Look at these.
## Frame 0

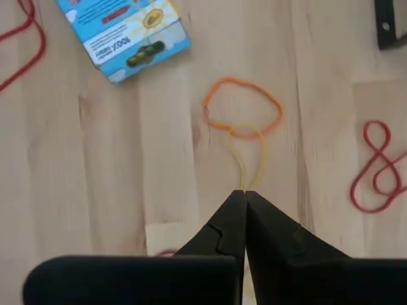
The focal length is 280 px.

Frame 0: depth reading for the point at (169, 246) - 232 mm
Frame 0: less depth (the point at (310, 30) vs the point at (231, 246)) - the point at (231, 246)
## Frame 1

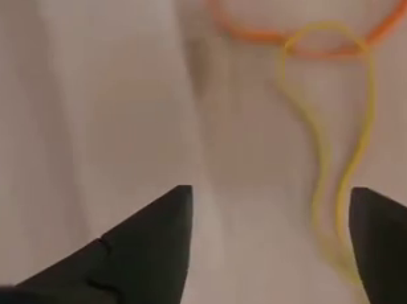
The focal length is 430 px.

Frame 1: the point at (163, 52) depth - 141 mm
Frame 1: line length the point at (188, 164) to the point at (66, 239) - 51 mm
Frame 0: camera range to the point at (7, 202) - 240 mm
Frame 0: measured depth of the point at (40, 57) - 237 mm
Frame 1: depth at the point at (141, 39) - 140 mm
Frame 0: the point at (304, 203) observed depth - 226 mm
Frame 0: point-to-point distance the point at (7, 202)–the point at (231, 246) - 247 mm
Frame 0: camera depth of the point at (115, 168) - 235 mm
